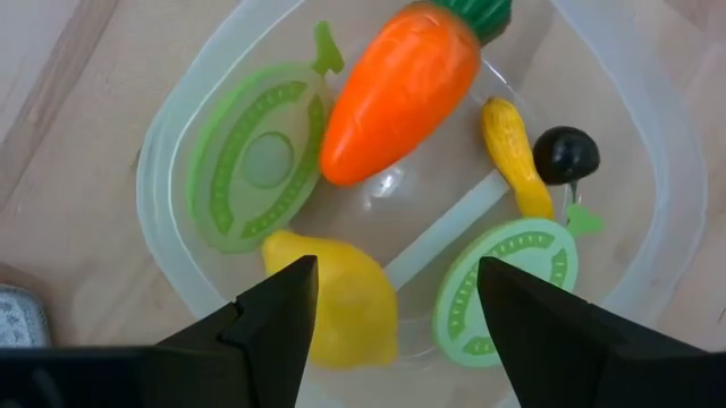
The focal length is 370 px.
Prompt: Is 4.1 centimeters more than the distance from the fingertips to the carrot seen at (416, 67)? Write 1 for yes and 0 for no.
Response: 0

